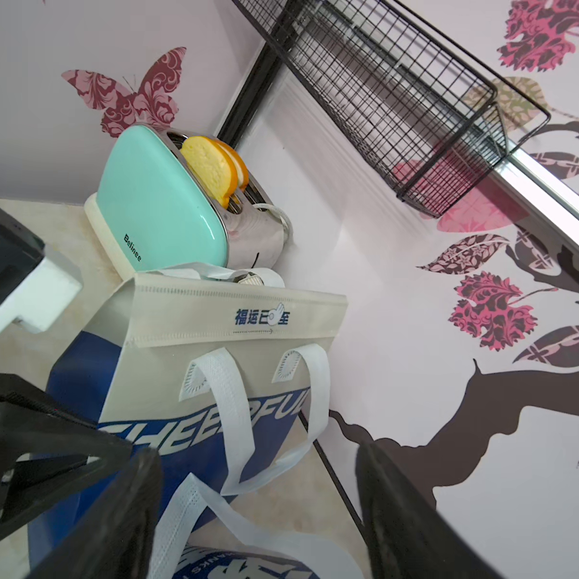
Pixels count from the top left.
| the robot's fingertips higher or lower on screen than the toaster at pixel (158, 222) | lower |
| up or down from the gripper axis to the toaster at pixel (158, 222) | down |
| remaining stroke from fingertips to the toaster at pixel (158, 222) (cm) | 35.1 |
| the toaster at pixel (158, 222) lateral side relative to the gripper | left |
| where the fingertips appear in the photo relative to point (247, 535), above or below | above |
